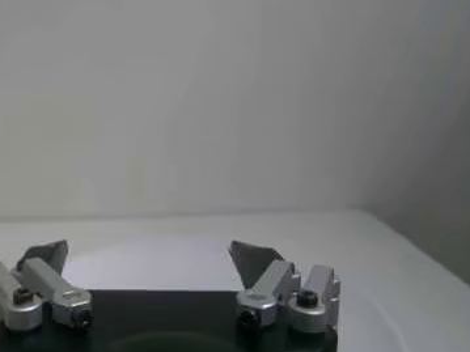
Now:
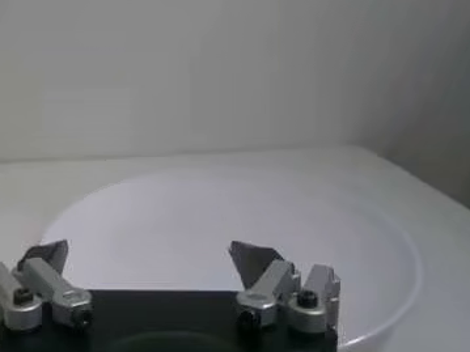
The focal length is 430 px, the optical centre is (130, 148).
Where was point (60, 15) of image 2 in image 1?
[45, 73]
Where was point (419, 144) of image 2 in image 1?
[425, 210]
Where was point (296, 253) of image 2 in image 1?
hidden
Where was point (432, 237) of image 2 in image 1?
[432, 329]
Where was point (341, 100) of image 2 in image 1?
[337, 162]
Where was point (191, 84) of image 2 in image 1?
[178, 144]
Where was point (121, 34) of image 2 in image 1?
[105, 93]
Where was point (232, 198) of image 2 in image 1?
[210, 273]
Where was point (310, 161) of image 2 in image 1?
[305, 228]
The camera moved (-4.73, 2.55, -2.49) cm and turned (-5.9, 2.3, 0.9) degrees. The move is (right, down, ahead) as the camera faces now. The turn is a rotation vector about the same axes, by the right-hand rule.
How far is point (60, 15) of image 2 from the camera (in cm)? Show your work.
Match in image 1: (45, 73)
Lens distortion: small
With the camera's turn undone = (45, 73) rotated by (5.9, -2.3, -0.9) degrees = (23, 27)
Shift in x = 23 - 60 = -37 px
Pixels from centre = 23 - 130 = -107 px
Depth = (focal length × move right - pixels from centre × move ahead) / shift = (430 × (-4.73) - (-107) × (-2.49)) / (-37) = (-2033.9 - 266.43) / (-37) = -2300.33 / (-37) = 62.2 cm
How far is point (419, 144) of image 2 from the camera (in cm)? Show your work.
Match in image 1: (425, 210)
Lens distortion: small
With the camera's turn undone = (425, 210) rotated by (5.9, -2.3, -0.9) degrees = (398, 160)
Shift in x = 398 - 419 = -21 px
Pixels from centre = 398 - 130 = 268 px
Depth = (focal length × move right - pixels from centre × move ahead) / shift = (430 × (-4.73) - 268 × (-2.49)) / (-21) = (-2033.9 - (-667.32)) / (-21) = -1366.58 / (-21) = 65.1 cm
